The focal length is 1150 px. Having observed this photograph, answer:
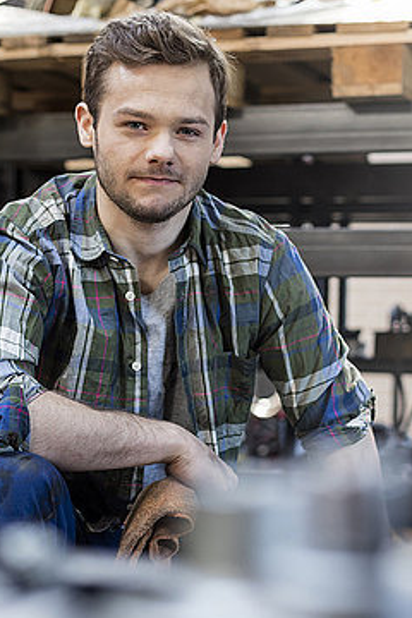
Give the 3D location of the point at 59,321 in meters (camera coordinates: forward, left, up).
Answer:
(2.26, 0.29, -0.03)

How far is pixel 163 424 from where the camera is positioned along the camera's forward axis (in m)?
2.09

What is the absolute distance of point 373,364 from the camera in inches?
165

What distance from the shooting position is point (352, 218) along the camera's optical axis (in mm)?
4964

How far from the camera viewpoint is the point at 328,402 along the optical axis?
2.30 metres

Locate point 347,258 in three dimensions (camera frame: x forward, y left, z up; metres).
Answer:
(2.67, -0.33, 0.12)

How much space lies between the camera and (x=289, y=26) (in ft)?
8.81

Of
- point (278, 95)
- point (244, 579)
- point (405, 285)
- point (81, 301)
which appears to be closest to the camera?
point (244, 579)

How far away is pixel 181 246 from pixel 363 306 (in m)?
6.54

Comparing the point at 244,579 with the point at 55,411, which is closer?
the point at 244,579

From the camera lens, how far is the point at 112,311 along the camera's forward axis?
2.25m

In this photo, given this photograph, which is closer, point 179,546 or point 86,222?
point 179,546

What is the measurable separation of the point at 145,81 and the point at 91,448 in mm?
719

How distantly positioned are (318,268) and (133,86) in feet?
2.20

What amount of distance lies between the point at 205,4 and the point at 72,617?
2325 millimetres

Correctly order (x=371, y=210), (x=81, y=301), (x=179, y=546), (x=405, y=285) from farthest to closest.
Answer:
(x=405, y=285) > (x=371, y=210) > (x=81, y=301) > (x=179, y=546)

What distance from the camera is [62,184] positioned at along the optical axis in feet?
7.87

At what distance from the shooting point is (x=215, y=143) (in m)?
2.44

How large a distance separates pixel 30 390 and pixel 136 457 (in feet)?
0.73

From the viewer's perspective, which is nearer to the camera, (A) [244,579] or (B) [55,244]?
(A) [244,579]

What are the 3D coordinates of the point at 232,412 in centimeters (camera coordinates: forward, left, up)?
(239, -6, -22)

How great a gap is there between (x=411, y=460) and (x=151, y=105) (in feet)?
7.47

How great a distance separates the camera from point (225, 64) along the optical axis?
2354mm
